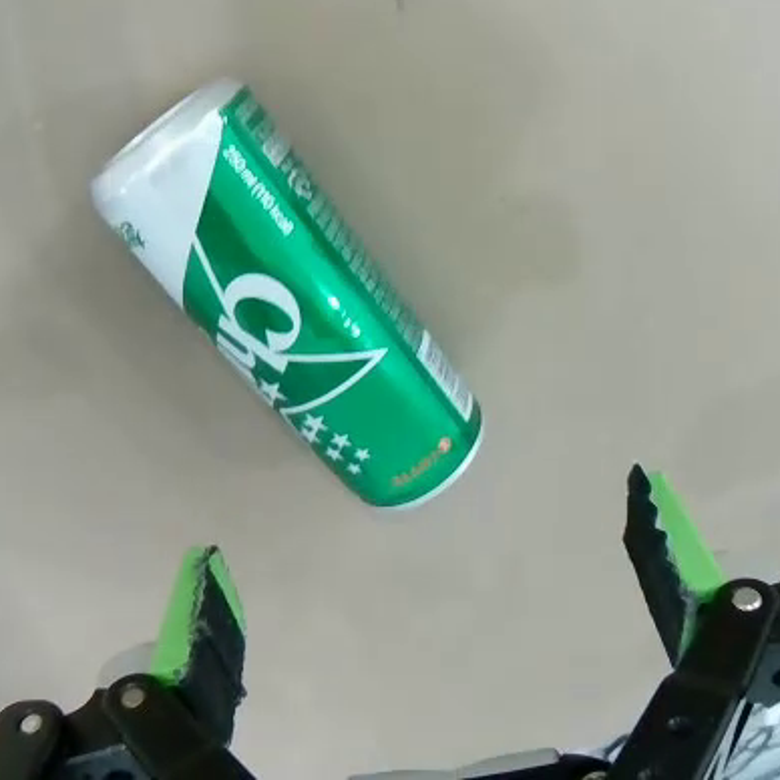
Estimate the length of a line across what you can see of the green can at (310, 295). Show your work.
Physical size: about 4.7 cm
Edge pixels: (231, 360), (364, 252)
Size in the image = sqrt((364 - 231)^2 + (360 - 252)^2) = 171 px
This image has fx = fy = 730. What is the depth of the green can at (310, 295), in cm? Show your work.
Distance from the camera = focal length * physical size / size in the image = 730 * 4.7 / 171 = 20.1 cm
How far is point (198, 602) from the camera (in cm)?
11.4
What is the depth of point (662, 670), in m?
0.37
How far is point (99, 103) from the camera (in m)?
0.21
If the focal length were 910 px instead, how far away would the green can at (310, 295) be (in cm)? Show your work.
Distance from the camera = focal length * physical size / size in the image = 910 * 4.7 / 171 = 25.0 cm
